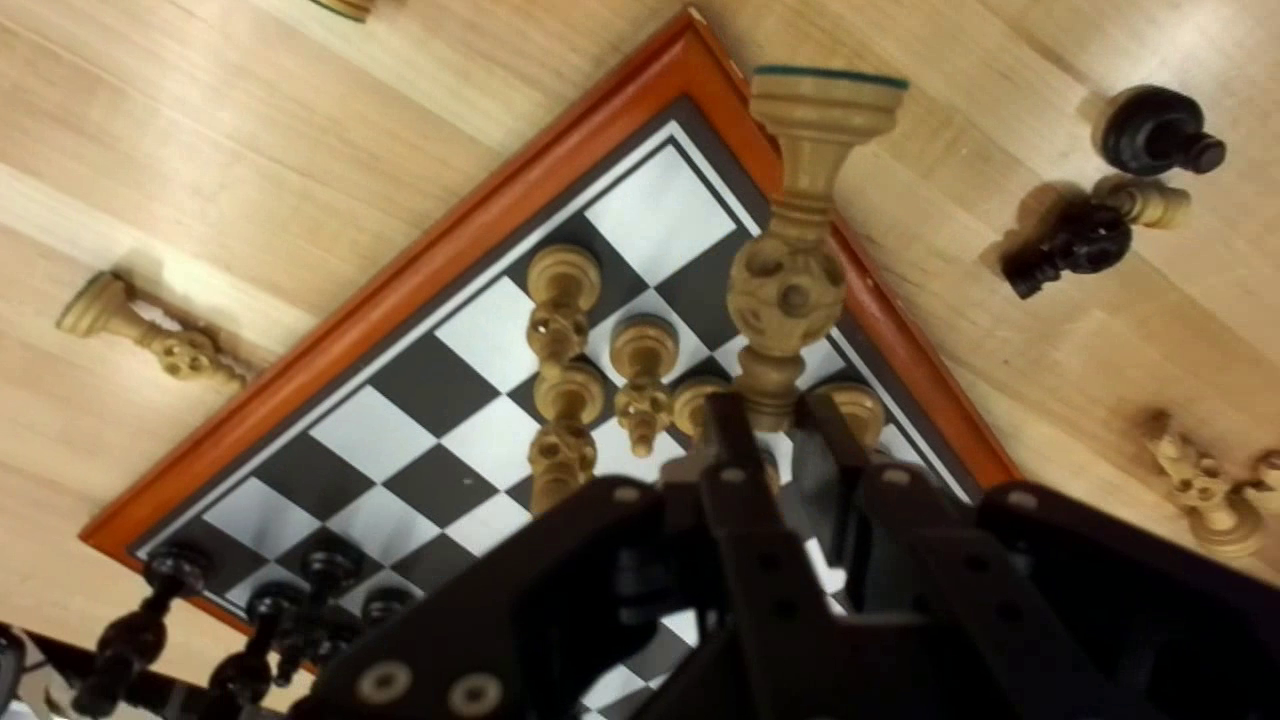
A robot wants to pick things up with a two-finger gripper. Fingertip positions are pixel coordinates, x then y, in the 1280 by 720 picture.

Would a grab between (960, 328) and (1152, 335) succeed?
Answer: No

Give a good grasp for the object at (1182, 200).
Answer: [[1071, 156], [1079, 294]]

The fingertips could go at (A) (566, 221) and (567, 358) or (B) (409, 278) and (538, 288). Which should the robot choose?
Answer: A

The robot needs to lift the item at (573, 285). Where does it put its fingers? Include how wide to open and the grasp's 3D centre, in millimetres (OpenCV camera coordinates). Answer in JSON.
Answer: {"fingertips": [[505, 292], [615, 306]], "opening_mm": 41, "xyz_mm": [-30, -23, 275]}

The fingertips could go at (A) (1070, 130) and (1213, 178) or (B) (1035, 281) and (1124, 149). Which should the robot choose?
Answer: A

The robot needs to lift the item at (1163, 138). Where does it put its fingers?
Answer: [[1107, 196], [1205, 65]]

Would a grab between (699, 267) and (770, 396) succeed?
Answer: No

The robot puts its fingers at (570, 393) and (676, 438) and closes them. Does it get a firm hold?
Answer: No

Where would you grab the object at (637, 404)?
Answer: [[588, 361], [697, 406]]

